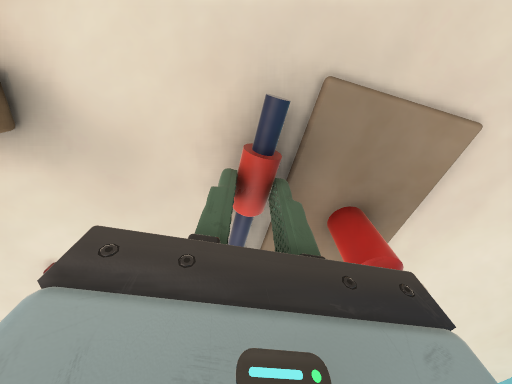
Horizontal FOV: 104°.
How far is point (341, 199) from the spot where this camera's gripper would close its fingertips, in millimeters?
86

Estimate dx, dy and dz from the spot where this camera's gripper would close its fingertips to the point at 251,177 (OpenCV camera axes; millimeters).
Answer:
(-1, -5, -17)

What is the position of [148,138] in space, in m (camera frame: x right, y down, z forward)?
(-0.087, -0.043, 0.161)

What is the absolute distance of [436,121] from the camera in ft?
0.485

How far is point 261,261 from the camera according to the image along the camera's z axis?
0.206 ft

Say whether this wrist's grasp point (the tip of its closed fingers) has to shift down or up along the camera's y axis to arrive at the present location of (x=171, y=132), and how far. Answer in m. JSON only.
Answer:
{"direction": "up", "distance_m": 0.042}

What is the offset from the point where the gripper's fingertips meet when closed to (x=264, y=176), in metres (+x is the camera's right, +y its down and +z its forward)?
(0.008, -0.005, -0.017)

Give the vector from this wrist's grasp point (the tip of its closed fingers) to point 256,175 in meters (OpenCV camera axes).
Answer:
(0.002, -0.006, -0.018)

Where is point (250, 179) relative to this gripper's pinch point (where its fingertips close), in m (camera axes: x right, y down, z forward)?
(-0.002, -0.003, -0.016)

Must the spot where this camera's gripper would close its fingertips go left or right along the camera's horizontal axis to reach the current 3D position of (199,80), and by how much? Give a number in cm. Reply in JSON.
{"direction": "left", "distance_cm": 3.8}

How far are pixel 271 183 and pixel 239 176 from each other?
0.077 ft

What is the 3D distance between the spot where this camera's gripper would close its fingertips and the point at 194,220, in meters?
0.087

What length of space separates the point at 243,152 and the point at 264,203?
0.138 feet

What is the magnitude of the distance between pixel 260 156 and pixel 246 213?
46 millimetres

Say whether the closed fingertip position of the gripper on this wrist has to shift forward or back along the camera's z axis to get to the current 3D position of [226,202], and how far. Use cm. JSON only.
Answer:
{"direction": "back", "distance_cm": 4.5}

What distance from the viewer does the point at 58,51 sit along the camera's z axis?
0.431 ft

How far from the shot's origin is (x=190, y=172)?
6.96 inches

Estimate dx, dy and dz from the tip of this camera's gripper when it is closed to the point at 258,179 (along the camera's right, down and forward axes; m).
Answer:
(0.003, -0.003, -0.017)

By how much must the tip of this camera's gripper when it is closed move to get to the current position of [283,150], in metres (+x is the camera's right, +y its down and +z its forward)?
(0.025, -0.029, 0.014)

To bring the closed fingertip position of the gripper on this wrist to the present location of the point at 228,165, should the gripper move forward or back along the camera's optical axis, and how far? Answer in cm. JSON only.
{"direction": "forward", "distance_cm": 2.1}
